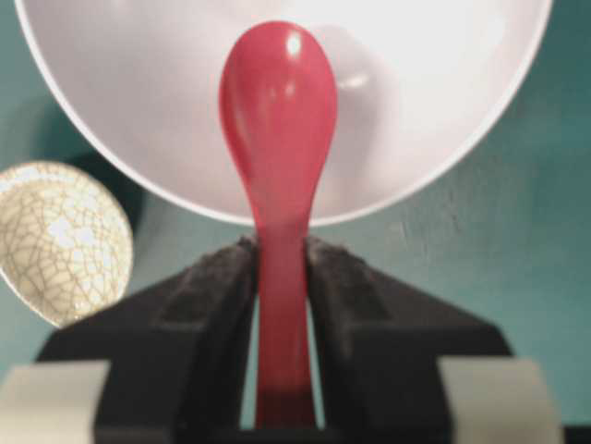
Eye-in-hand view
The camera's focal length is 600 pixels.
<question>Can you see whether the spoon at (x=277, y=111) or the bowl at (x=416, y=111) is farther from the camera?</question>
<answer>bowl</answer>
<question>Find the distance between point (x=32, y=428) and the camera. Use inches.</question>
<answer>2.6</answer>
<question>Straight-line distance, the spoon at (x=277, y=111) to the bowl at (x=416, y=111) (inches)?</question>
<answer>2.7</answer>
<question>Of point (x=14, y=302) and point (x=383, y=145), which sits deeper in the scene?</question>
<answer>point (x=14, y=302)</answer>
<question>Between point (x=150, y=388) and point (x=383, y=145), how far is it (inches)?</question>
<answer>6.7</answer>
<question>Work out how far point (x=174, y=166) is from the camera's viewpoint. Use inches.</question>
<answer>8.7</answer>
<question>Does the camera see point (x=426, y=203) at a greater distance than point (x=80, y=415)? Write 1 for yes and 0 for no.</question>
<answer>1</answer>
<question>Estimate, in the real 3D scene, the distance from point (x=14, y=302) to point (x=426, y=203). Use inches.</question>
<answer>8.8</answer>
